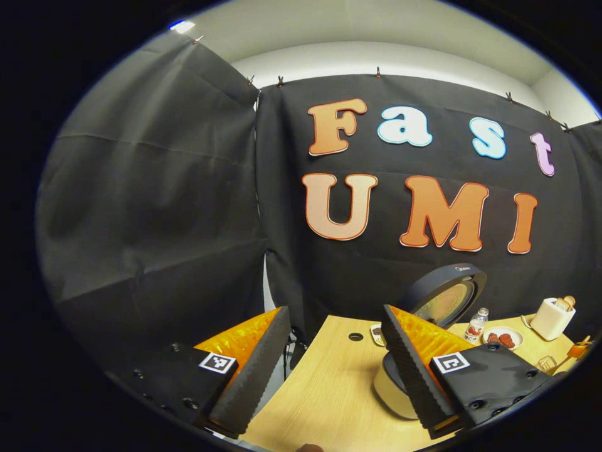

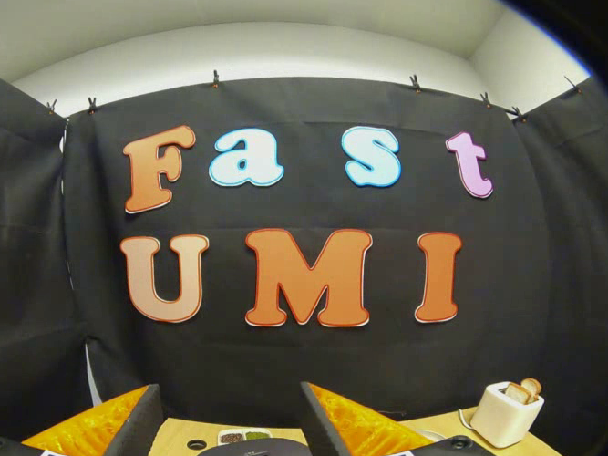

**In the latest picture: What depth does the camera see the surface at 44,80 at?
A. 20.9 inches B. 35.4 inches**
B

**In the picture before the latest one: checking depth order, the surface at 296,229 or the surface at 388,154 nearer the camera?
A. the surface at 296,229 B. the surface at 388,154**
B

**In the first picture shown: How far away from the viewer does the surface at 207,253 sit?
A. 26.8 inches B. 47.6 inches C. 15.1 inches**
A

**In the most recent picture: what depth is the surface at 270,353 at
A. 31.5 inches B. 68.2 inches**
A

